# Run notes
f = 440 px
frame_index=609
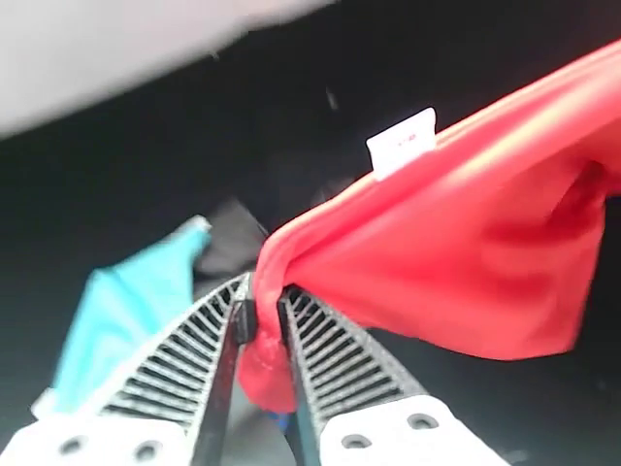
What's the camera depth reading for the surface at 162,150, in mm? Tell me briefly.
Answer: Estimated at 484 millimetres.
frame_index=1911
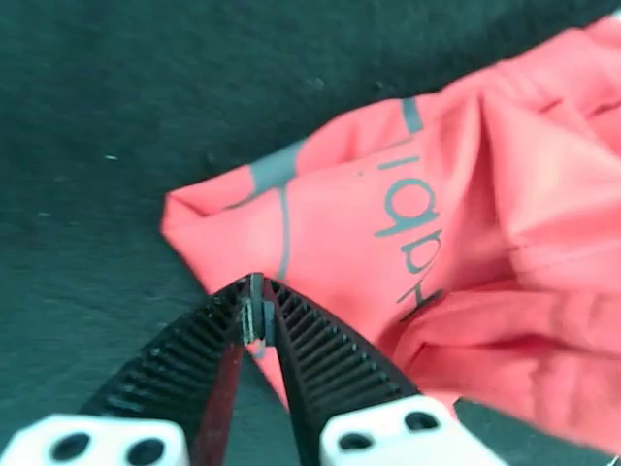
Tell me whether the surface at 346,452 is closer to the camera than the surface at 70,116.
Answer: Yes.
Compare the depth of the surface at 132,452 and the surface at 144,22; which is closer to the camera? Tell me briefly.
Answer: The surface at 132,452, it seems.
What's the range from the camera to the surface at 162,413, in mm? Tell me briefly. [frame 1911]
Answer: Depth: 80 millimetres.
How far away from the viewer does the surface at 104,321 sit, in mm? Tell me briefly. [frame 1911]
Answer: About 167 millimetres.
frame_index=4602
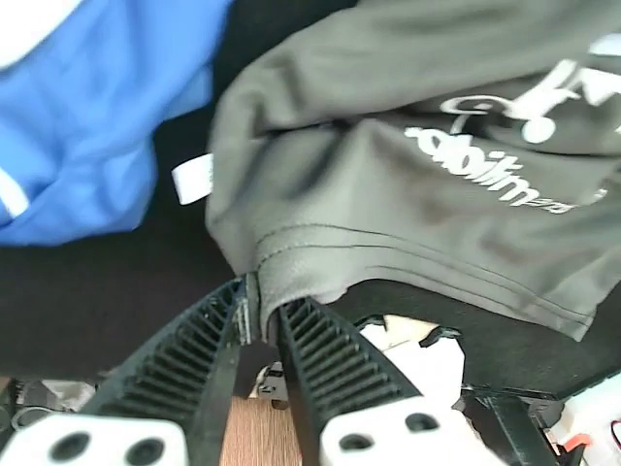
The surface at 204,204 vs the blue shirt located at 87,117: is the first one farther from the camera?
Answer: Yes.
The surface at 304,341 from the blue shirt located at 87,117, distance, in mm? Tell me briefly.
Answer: That's roughly 90 millimetres.
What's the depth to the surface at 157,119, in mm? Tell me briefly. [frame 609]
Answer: The depth is 488 millimetres.
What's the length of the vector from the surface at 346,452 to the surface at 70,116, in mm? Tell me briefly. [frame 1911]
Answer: They're about 124 millimetres apart.
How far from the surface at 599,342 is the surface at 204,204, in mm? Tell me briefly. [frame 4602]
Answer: About 300 millimetres.
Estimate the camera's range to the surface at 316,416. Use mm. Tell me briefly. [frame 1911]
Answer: Roughly 81 millimetres from the viewpoint.
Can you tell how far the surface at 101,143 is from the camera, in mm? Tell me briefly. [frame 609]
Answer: Estimated at 499 millimetres.
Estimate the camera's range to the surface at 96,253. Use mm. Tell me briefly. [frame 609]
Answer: 476 millimetres.
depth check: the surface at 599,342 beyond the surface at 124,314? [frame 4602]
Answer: Yes.
